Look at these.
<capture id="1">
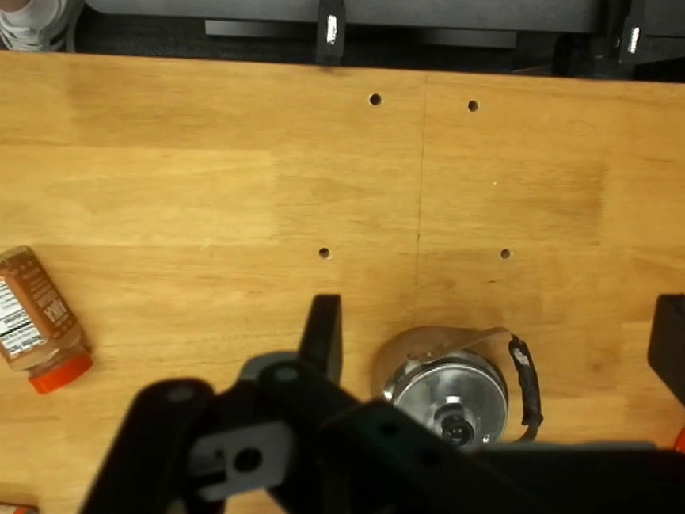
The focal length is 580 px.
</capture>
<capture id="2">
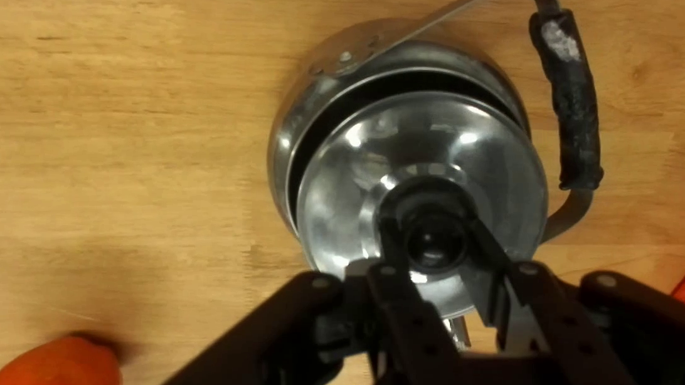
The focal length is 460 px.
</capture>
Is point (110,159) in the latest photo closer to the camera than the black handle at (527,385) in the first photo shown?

yep

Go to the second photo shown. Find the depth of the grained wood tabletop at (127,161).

25.1 cm

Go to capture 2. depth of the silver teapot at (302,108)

17.4 cm

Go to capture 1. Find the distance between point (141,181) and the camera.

47.4 cm

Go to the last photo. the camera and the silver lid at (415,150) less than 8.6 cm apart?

nope

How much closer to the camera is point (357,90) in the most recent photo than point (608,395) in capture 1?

37.6 cm

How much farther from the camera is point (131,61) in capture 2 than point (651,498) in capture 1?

14.5 cm

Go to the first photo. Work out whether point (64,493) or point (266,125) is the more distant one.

point (64,493)

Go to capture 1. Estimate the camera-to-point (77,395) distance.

51.7 cm

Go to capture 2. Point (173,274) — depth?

28.8 cm

